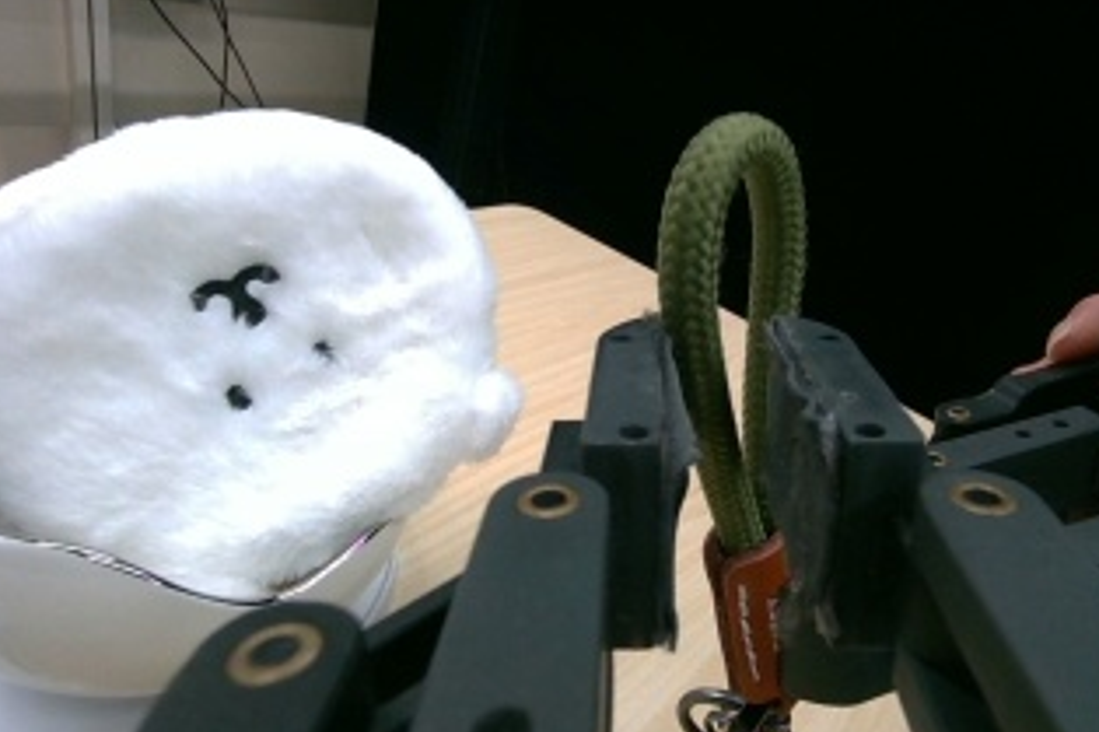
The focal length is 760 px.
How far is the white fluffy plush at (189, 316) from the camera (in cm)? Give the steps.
Real size ≈ 12.4 cm
Endpoints: (102, 141), (316, 570)
Size in the image = √((316 − 102)² + (570 − 141)²) = 479 px
Depth = focal length × real size / size in the image = 760 × 12.4 / 479 = 19.7 cm
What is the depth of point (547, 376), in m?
0.462
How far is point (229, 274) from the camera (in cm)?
21.0
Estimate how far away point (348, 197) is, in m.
0.229
